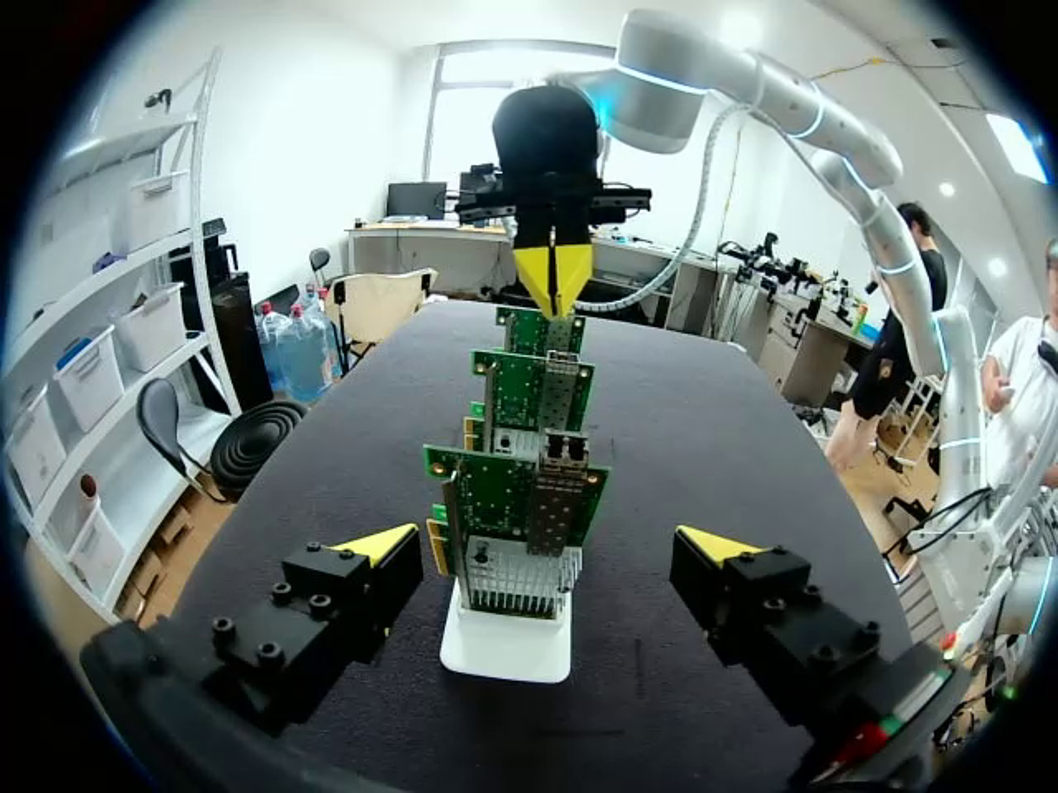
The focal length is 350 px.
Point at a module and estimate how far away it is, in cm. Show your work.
Location: (523, 486)
Endpoints: (425, 448), (606, 475)
Apparent size = √((606 − 425)² + (475 − 448)²) = 183 px
Physical size ≈ 6.5 cm
Distance from the camera = focal length × physical size ÷ apparent size = 350 × 6.5 ÷ 183 = 12.4 cm
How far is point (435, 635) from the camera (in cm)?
17.9
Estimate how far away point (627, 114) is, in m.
0.254
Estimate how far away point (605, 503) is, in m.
0.298
